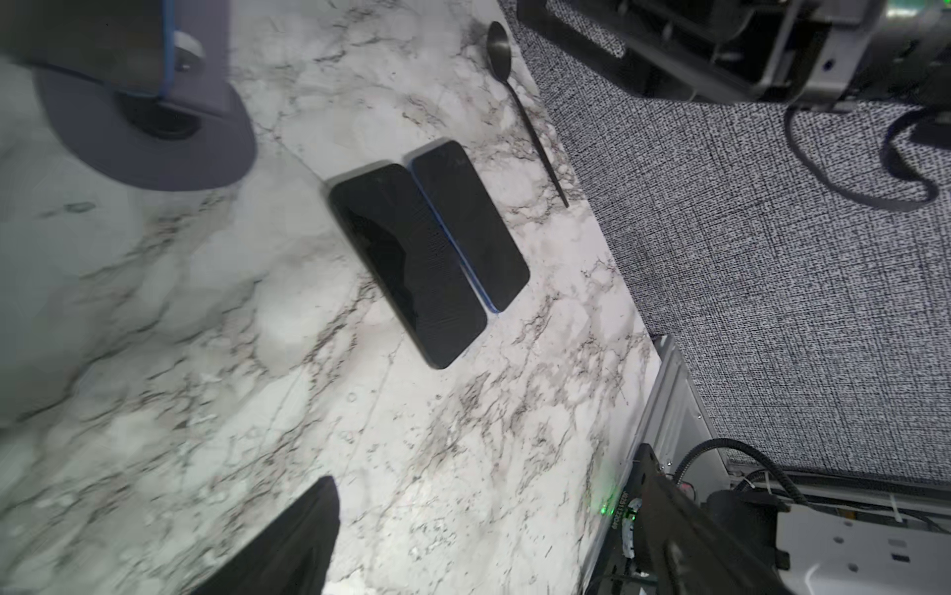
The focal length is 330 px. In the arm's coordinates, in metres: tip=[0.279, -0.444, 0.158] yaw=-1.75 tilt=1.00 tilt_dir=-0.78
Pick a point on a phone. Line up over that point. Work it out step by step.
Phone: pixel (378, 203)
Going straight down, the gripper lands at: (325, 455)
Gap right in the image ≈ 0.012 m
Gap up in the image ≈ 0.162 m
Image right, in the arm's axes = (cos(yaw), sin(yaw)) = (cos(-1.75), sin(-1.75)) = (-0.178, -0.984)
Image up, in the arm's axes = (-sin(yaw), cos(yaw)) = (0.984, -0.178)
Move = gap right * image right + gap up * image up = 0.012 * (-0.178, -0.984) + 0.162 * (0.984, -0.178) = (0.157, -0.041) m
New position = tip + move = (0.279, -0.444) + (0.157, -0.041) = (0.436, -0.485) m
Length of the move = sqrt(0.157^2 + (-0.041)^2) = 0.162 m
Already lined up (within 0.02 m)? 0.162 >= 0.02, so no
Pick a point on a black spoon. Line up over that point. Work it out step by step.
Black spoon: pixel (497, 42)
Going straight down, the gripper lands at: (325, 455)
Gap right in the image ≈ 0.120 m
Gap up in the image ≈ 0.393 m
Image right, in the arm's axes = (cos(yaw), sin(yaw)) = (cos(-1.75), sin(-1.75)) = (-0.178, -0.984)
Image up, in the arm's axes = (-sin(yaw), cos(yaw)) = (0.984, -0.178)
Move = gap right * image right + gap up * image up = 0.120 * (-0.178, -0.984) + 0.393 * (0.984, -0.178) = (0.365, -0.188) m
New position = tip + move = (0.279, -0.444) + (0.365, -0.188) = (0.644, -0.632) m
Length of the move = sqrt(0.365^2 + (-0.188)^2) = 0.411 m
Already lined up (within 0.02 m)? 0.411 >= 0.02, so no
